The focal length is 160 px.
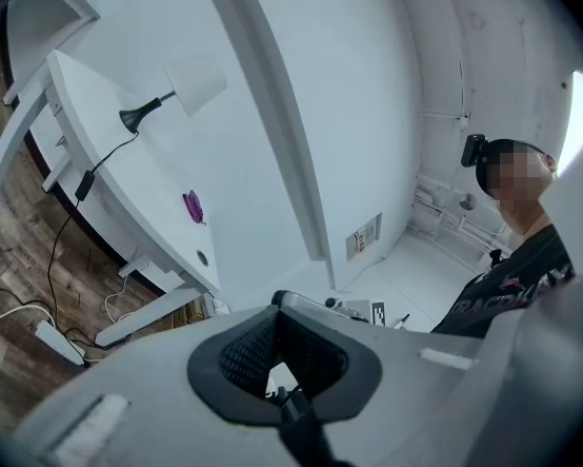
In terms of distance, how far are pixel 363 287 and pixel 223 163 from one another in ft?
6.852

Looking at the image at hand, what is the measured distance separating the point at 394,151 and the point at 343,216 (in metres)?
0.810

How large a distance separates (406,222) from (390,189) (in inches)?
40.21

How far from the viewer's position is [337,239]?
141.6 centimetres

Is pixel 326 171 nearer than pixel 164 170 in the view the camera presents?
No

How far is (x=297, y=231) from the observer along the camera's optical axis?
1.321 meters

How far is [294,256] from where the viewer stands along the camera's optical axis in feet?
4.793

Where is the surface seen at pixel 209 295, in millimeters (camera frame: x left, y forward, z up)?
(641, 1132, -505)

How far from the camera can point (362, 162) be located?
1121 mm

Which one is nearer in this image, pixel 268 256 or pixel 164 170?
pixel 164 170

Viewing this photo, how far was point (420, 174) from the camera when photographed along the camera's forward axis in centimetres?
166.3

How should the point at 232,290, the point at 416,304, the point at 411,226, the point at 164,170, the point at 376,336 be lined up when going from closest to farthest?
the point at 376,336 < the point at 164,170 < the point at 232,290 < the point at 416,304 < the point at 411,226

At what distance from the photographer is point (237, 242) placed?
1.093m

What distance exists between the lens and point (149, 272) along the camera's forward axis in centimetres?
84.7

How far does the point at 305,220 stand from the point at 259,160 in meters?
0.619

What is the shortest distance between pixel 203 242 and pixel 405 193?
216.2 cm

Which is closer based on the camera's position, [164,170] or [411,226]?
[164,170]

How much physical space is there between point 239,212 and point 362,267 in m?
1.752

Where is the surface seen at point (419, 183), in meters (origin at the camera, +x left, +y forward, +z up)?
(-1.677, 1.751, 0.622)

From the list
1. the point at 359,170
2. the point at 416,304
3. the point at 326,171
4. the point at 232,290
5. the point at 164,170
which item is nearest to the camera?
the point at 164,170

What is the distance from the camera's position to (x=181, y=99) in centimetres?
31.8

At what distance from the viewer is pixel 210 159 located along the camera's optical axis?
0.747 meters

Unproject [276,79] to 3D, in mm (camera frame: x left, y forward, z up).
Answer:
(64, 657, 840)
